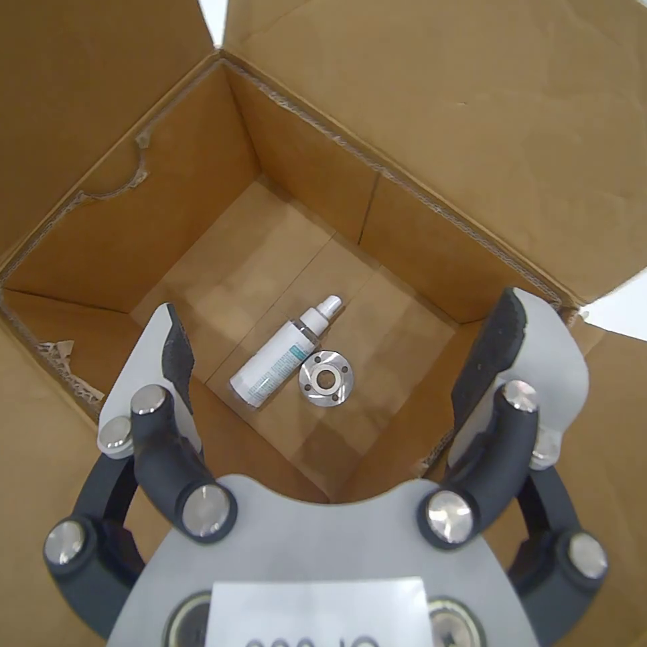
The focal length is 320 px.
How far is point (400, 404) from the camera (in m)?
0.325
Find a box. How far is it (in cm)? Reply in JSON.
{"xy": [414, 136], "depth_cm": 18.6}
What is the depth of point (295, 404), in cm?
32.6
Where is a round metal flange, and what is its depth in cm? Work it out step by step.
Location: (324, 375)
Endpoints: (326, 351), (326, 406)
Span in pixels = 406 - 351 = 55 px
Physical span: about 5.5 cm
Distance = focal length * physical span / span in pixels = 320 * 5.5 / 55 = 32.0 cm
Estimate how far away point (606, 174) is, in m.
0.147
